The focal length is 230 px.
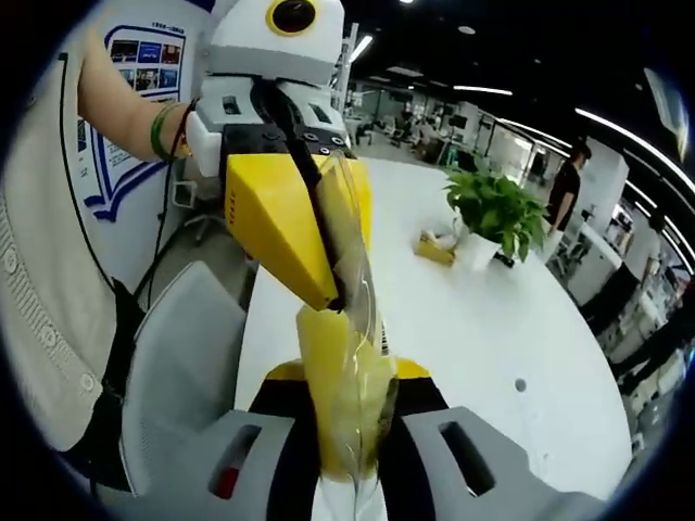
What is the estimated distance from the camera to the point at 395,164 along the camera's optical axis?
164.4cm

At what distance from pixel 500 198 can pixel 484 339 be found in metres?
0.38

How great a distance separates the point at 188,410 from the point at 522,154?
21.931ft

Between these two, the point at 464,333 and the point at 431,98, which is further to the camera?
the point at 431,98

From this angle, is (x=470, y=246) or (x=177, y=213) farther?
(x=177, y=213)

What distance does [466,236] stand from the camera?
65.2 centimetres

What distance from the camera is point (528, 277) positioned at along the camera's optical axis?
716 mm

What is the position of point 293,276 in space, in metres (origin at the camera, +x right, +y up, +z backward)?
(-0.015, -0.005, -0.061)

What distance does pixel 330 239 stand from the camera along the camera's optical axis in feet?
0.21

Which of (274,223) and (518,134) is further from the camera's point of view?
(518,134)

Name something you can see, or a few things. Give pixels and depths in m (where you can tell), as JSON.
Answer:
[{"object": "clear plastic bag", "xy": [356, 233]}, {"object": "yellow silicone block", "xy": [340, 418]}, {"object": "white table", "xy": [478, 327], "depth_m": 0.504}, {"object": "potted plant", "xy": [494, 212], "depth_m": 0.521}, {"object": "grey chair", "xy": [179, 369], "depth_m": 0.257}]

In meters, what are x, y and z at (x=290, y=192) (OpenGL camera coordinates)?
(-0.017, 0.018, -0.062)

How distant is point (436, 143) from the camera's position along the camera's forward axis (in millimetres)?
4807

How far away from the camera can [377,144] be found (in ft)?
16.96

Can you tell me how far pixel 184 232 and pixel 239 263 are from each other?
862 millimetres

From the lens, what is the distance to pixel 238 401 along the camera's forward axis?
30.3cm

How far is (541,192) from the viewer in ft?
13.26

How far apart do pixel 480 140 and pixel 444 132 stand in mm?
974
